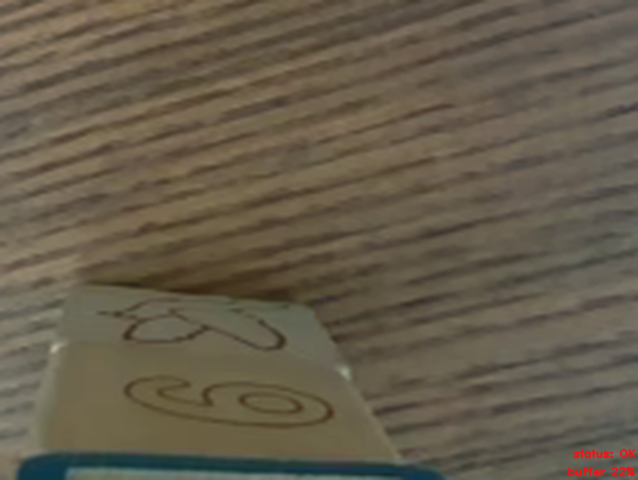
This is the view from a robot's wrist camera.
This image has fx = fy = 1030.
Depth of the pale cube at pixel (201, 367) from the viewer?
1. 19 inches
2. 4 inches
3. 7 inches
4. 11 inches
2
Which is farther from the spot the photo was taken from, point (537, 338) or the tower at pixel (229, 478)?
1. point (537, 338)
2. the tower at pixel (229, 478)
1
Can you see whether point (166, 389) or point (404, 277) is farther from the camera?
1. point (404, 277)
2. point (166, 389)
1
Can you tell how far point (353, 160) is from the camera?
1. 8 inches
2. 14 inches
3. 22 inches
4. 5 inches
4
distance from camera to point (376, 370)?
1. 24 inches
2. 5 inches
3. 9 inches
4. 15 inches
2
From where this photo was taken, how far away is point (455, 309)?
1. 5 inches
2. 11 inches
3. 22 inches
1
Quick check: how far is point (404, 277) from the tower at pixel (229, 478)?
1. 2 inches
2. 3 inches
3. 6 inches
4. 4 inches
2
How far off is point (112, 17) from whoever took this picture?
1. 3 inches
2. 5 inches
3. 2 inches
2
